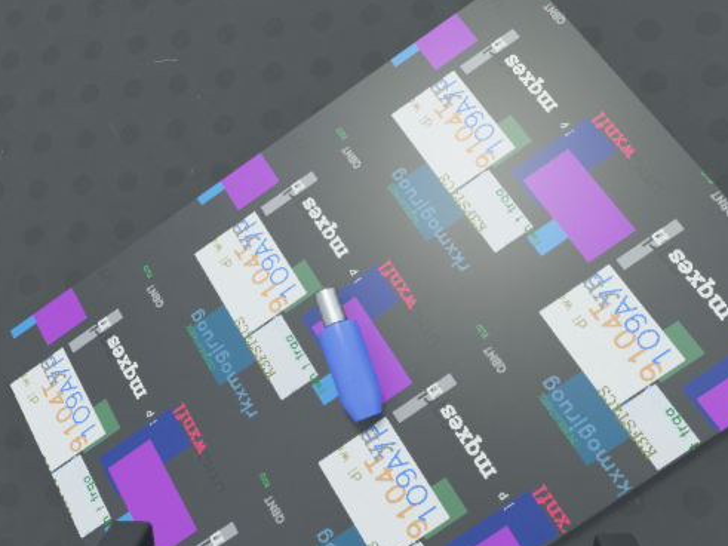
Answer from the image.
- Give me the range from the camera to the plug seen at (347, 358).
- Roughly 17.6 centimeters from the viewpoint.
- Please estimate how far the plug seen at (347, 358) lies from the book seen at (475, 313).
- Somewhere around 4.6 centimeters.
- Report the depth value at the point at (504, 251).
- Roughly 18.7 centimeters from the viewpoint.
